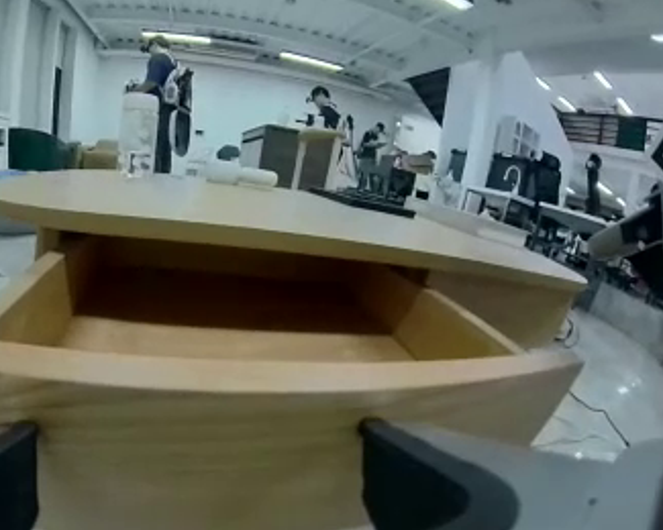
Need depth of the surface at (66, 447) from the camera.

~3.1 in

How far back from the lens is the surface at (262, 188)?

~23.0 in

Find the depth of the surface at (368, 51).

~203.2 in

